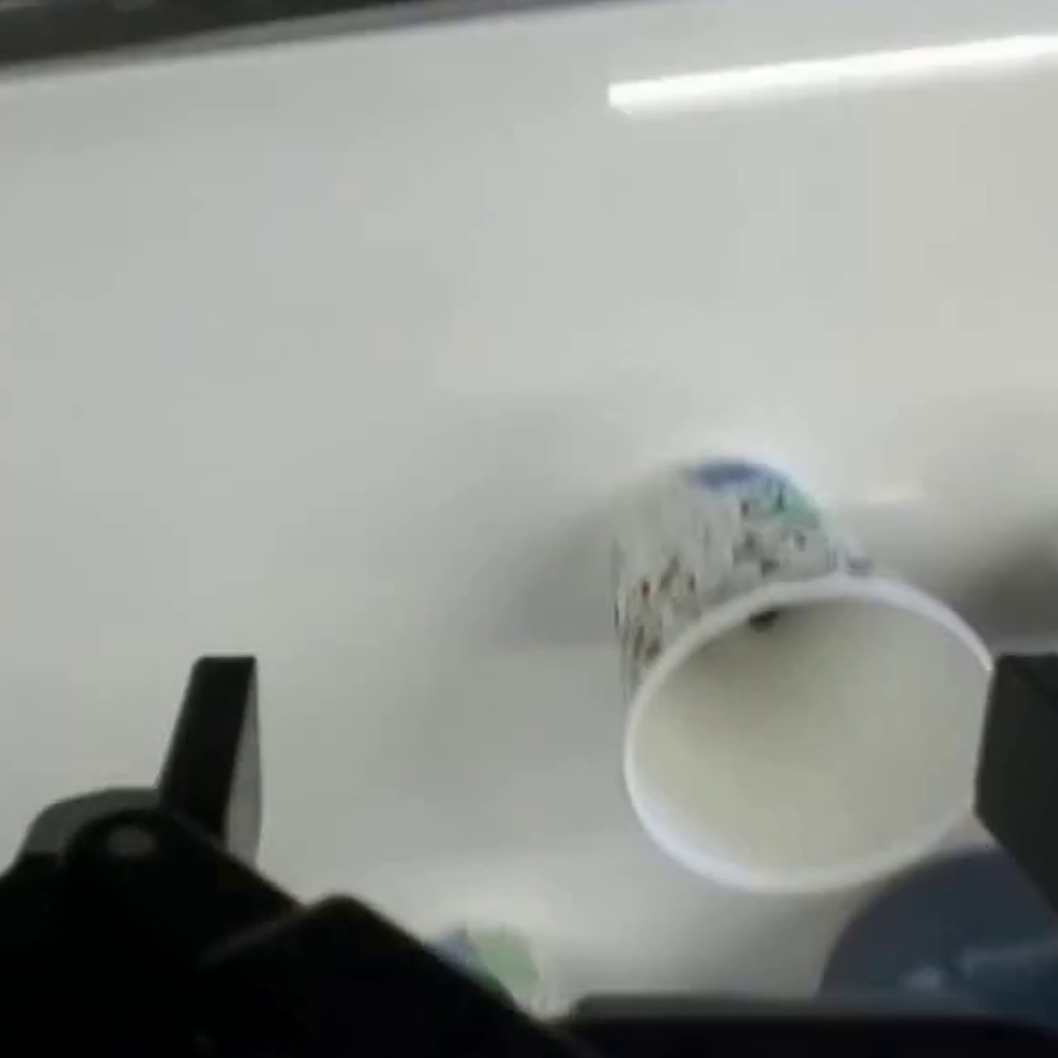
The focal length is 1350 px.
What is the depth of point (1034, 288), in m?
0.38
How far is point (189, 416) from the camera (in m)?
0.40
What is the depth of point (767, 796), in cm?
35.0
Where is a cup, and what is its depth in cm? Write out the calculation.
Location: (804, 667)
Edge pixels: (796, 486), (812, 890)
Size in pixels = √((812 − 796)² + (890 − 486)²) = 404 px
Real size ≈ 10.5 cm
Depth = focal length × real size ÷ size in pixels = 1350 × 10.5 ÷ 404 = 35.1 cm
